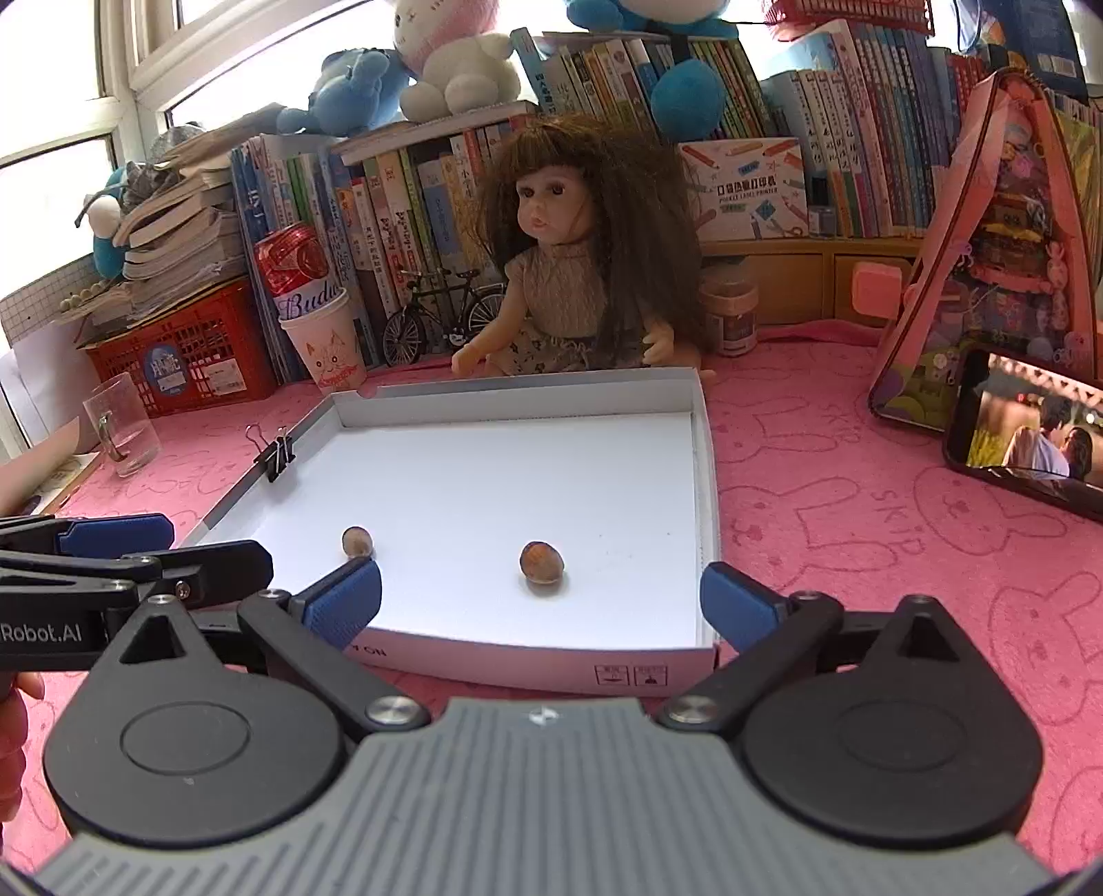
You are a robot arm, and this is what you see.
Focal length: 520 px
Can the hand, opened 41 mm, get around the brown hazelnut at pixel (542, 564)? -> yes
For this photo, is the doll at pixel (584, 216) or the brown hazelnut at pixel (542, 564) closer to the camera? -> the brown hazelnut
